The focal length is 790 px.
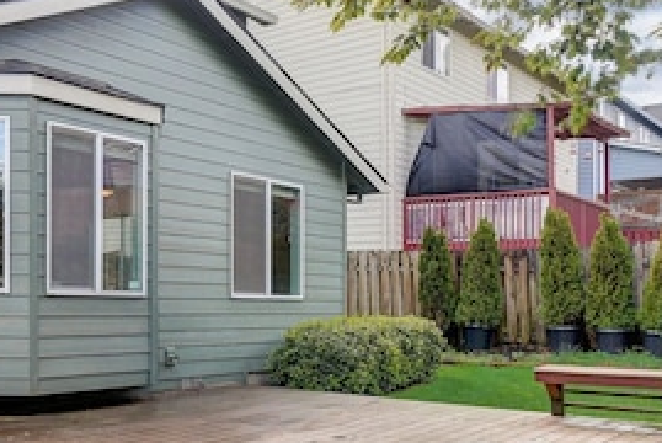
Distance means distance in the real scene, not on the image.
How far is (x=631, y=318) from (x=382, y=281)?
3.45 metres

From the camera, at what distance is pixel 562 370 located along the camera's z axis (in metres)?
6.56

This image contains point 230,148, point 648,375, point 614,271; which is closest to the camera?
point 648,375

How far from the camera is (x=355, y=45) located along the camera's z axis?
15.3 meters

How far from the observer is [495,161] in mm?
15229

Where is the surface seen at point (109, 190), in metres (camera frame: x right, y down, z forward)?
(-1.94, -0.28, 6.76)

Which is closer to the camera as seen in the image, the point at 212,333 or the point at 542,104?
the point at 542,104

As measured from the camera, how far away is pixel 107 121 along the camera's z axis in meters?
6.76

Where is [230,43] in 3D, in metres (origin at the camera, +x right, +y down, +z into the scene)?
(-1.14, -1.92, 8.81)

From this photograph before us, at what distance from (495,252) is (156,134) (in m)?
6.60

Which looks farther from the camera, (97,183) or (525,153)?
(525,153)

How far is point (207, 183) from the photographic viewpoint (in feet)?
27.4

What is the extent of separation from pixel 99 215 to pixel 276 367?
3189mm

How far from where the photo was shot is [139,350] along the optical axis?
273 inches

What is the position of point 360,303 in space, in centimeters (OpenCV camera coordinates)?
(41, 134, 1298)

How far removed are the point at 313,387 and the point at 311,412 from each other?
180 centimetres

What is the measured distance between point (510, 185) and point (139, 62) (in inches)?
352

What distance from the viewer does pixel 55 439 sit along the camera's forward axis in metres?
5.10

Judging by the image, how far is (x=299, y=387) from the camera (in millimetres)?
8694

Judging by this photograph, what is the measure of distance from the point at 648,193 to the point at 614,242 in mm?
16783

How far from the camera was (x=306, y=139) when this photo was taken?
1002 centimetres

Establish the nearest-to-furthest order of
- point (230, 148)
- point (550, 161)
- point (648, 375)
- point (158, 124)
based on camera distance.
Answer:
point (648, 375) < point (158, 124) < point (230, 148) < point (550, 161)

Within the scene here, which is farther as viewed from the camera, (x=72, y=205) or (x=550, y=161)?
(x=550, y=161)
